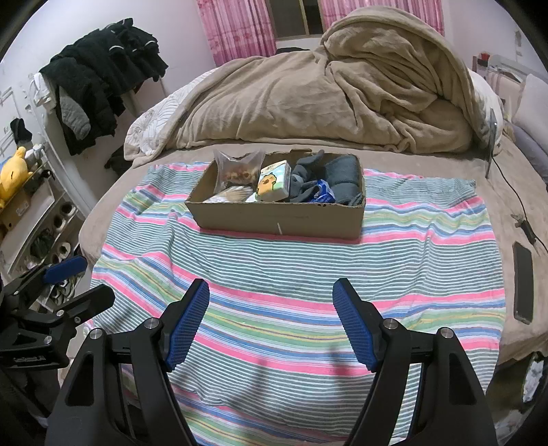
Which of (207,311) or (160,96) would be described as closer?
(207,311)

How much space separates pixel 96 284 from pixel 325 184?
47.3 cm

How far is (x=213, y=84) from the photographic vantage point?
610 mm

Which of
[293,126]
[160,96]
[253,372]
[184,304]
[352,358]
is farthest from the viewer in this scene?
[160,96]

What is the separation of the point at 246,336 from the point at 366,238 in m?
0.20

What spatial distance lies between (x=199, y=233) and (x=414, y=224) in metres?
0.34

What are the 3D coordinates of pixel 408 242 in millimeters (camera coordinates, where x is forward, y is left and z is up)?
(239, -185, -23)

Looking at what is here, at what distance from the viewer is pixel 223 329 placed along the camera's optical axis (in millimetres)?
247

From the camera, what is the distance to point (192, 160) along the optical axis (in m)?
0.58

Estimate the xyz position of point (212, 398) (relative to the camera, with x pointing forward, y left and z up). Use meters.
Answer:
(0.177, 0.068, -0.200)

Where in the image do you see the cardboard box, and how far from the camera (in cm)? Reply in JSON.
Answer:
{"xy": [281, 219], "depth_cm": 27.7}

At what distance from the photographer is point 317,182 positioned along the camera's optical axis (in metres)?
0.31

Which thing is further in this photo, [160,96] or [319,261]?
[160,96]

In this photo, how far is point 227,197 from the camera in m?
0.32

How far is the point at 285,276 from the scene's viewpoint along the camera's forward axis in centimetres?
26.4

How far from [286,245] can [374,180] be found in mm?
208

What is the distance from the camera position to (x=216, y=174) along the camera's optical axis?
0.38 metres

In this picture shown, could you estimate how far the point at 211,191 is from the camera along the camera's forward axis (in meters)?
0.36
